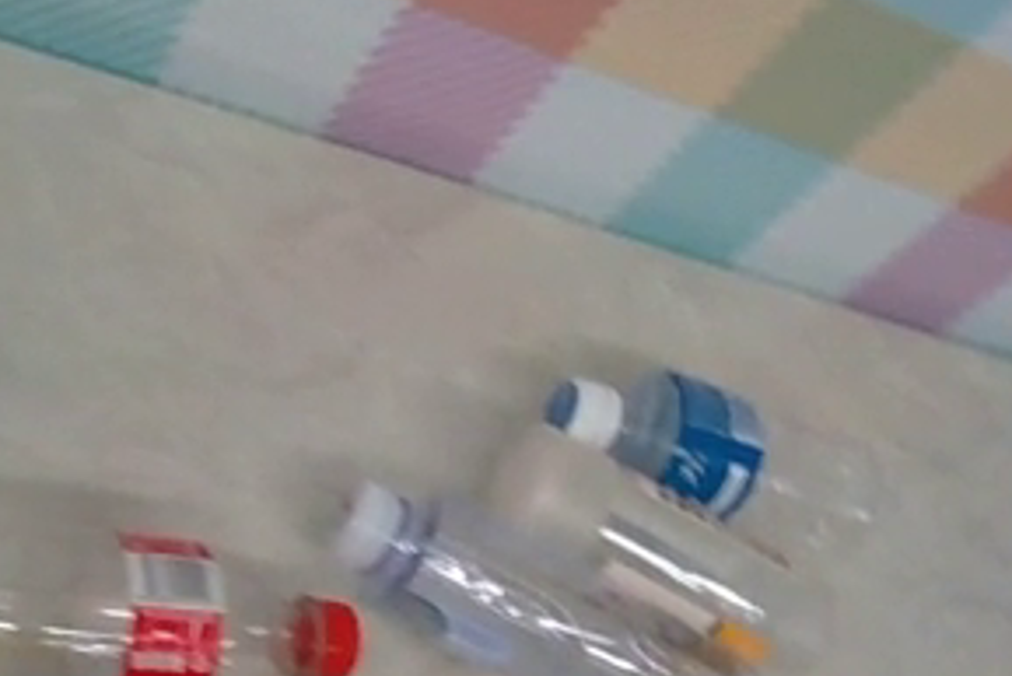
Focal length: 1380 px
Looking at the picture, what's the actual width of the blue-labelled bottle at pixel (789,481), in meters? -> 0.055 m
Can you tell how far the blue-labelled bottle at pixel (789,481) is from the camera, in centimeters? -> 62.7 cm.
